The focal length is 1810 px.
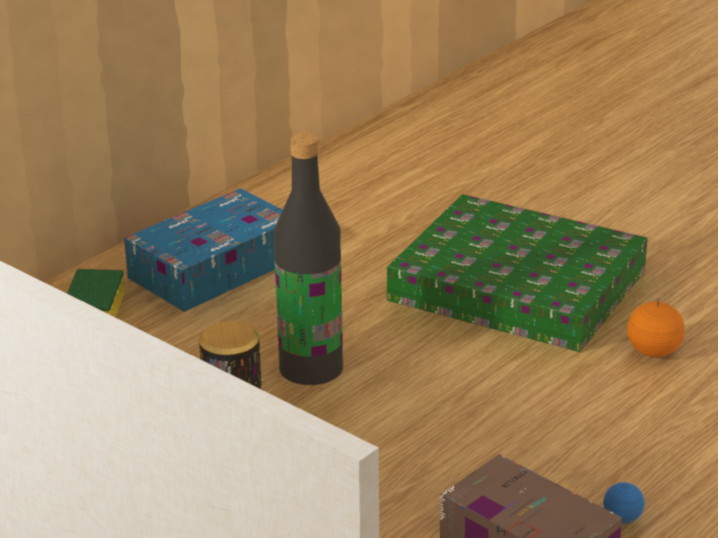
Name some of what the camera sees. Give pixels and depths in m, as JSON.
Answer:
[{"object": "ball", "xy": [625, 501], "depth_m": 1.853}, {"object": "bottle", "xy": [308, 275], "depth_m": 2.034}]

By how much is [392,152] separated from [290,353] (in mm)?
610

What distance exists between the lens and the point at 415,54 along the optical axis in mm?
2779

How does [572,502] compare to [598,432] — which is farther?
[598,432]

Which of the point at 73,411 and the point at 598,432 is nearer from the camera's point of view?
the point at 73,411

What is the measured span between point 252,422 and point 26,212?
1081mm

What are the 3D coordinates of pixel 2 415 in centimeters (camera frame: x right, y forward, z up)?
(-29.1, 147.4, -12.0)

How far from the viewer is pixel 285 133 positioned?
8.530 ft

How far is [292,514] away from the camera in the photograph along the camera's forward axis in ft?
4.131

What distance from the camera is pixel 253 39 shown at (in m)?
2.479

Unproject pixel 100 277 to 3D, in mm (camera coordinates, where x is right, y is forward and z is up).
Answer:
(-325, 2265, -11)

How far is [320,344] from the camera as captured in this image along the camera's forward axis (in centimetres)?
208.3

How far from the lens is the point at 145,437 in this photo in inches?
52.92

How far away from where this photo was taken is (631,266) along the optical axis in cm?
226.6

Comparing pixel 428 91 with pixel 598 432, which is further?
pixel 428 91

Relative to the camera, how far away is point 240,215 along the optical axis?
2.341m

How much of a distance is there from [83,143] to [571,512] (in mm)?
850

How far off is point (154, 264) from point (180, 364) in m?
0.985
